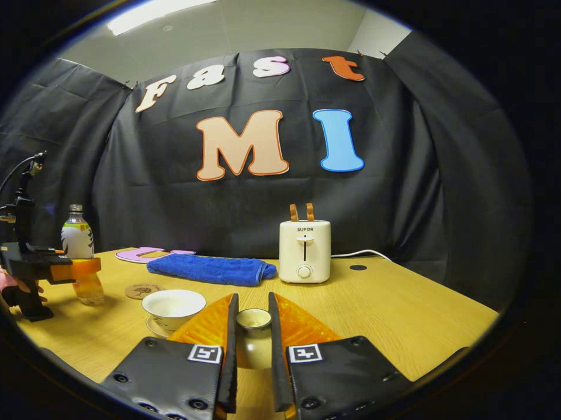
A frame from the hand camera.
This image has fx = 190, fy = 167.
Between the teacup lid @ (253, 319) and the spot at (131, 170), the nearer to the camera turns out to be the teacup lid @ (253, 319).
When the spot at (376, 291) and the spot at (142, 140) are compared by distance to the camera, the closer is the spot at (376, 291).
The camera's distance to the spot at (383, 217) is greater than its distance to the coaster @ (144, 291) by 37.3 centimeters.
